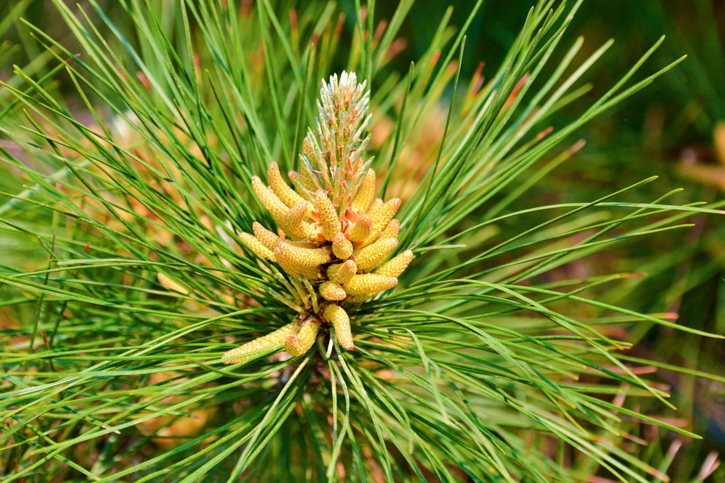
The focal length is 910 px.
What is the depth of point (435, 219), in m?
0.304
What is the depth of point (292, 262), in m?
0.275
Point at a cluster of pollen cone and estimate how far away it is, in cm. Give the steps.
Location: (327, 224)
Edge pixels: (304, 352), (349, 75)
Size in pixels = sqrt((349 - 304)**2 + (352 - 75)**2) = 281 px
True size ~ 8.8 cm
Depth = focal length * true size / size in pixels = 910 * 8.8 / 281 = 28.5 cm
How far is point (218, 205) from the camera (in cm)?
28.8
